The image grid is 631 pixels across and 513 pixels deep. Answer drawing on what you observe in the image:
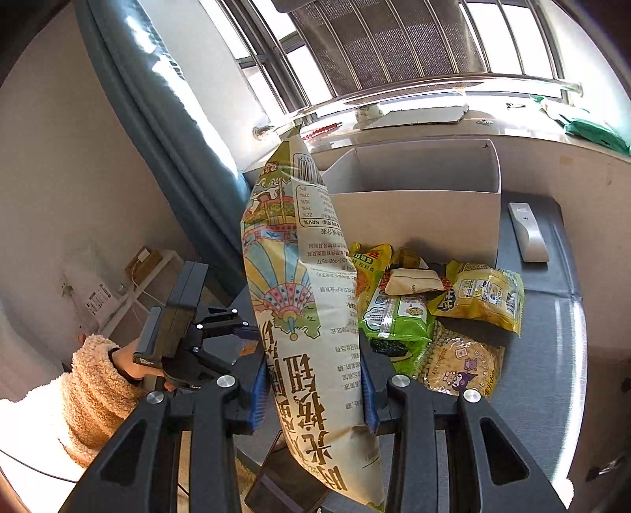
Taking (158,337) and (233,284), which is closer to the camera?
(158,337)

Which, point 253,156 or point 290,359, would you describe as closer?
point 290,359

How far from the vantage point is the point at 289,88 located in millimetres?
928

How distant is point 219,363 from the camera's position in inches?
9.52

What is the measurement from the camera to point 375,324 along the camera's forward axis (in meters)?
0.227

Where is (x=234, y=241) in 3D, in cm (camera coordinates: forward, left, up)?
(81.4, 26.8, 11.0)

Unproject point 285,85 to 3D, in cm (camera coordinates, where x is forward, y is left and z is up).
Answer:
(91.9, 12.4, 90.8)

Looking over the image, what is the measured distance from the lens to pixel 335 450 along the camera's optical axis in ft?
0.242

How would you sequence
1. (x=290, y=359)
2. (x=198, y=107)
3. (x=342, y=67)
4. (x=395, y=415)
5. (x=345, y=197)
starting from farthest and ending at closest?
(x=342, y=67) > (x=198, y=107) > (x=345, y=197) > (x=290, y=359) > (x=395, y=415)

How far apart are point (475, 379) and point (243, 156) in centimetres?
91.4

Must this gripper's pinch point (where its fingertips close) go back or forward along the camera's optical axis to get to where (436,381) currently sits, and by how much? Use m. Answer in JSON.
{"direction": "forward", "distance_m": 0.069}

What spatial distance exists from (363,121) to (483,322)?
0.693 metres

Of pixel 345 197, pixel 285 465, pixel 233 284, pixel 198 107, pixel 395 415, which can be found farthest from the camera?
pixel 233 284

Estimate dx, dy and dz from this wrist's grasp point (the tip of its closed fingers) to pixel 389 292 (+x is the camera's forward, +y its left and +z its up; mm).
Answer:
(129, -85, 15)

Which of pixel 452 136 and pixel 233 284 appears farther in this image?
pixel 233 284

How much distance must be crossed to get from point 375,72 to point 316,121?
17.76 inches

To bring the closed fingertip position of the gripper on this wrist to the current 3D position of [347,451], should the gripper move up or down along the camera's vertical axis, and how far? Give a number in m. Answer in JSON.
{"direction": "down", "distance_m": 0.032}

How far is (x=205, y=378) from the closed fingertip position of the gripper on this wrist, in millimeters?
166

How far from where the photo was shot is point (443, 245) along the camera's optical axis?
292mm

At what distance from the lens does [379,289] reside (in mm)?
266

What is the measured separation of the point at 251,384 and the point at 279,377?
14 mm

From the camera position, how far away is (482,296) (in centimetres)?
20.2

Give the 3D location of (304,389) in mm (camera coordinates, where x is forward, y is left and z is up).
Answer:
(82, 2, -43)

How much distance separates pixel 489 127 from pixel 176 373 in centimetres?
65.5

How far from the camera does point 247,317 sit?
40.6 centimetres

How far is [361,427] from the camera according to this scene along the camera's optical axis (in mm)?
79

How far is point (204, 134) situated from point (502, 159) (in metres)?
0.748
